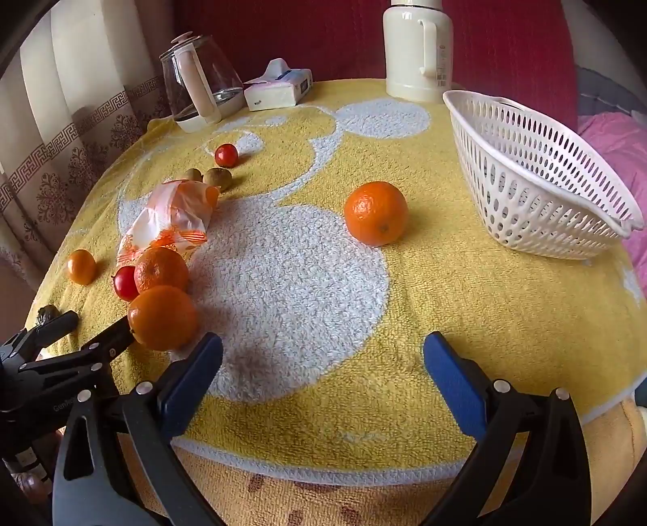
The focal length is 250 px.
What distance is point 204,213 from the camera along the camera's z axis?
6.76 inches

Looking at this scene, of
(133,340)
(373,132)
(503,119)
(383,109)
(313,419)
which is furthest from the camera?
(383,109)

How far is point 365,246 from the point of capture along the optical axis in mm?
158

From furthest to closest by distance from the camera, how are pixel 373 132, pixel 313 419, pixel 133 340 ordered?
pixel 373 132
pixel 133 340
pixel 313 419

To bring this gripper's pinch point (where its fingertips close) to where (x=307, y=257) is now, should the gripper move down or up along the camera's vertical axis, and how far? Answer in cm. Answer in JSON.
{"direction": "up", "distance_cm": 4.1}

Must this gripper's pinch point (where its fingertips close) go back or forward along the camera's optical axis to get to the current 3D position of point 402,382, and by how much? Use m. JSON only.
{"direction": "back", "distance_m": 0.027}

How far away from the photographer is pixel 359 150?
0.233m

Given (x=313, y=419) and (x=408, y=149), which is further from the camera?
(x=408, y=149)

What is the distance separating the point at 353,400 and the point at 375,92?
473mm

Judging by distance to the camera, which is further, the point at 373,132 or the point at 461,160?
the point at 373,132

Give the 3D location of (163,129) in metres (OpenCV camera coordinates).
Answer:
(-0.344, -0.299, 0.404)

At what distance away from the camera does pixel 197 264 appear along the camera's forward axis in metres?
0.169

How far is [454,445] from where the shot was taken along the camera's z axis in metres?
0.076

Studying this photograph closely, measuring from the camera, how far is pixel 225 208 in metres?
0.205

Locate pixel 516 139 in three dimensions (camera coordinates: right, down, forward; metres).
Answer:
(0.192, -0.124, 0.164)

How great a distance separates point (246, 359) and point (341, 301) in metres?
0.061

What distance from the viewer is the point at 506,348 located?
10.1 centimetres

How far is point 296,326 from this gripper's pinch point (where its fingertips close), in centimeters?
1.5

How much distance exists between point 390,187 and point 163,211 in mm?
151

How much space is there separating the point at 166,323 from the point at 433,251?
16.2cm

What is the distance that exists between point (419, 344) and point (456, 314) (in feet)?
0.095

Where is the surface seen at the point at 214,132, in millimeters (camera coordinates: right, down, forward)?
(-171, -216, 335)

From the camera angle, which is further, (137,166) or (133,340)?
(137,166)

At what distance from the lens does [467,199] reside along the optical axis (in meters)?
0.172

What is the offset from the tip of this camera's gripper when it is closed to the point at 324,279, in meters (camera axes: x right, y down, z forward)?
(0.001, -0.028, 0.018)

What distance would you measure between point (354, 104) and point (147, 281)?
357mm

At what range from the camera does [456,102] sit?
0.510 feet
